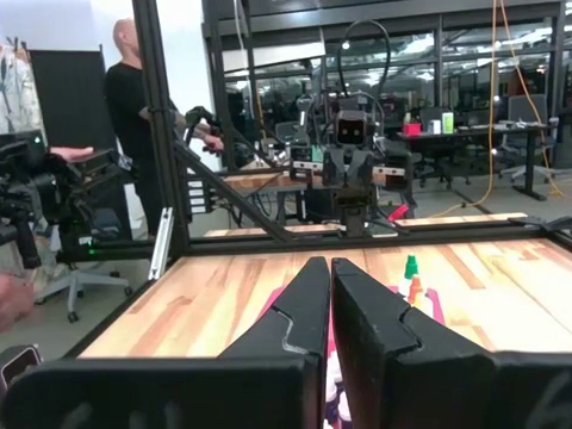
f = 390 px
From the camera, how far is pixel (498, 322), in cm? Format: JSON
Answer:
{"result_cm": 46.4}
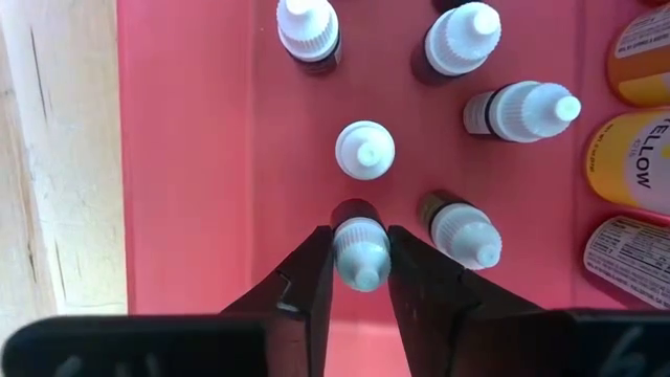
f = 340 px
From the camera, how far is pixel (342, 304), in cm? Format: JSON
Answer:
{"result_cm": 14.3}
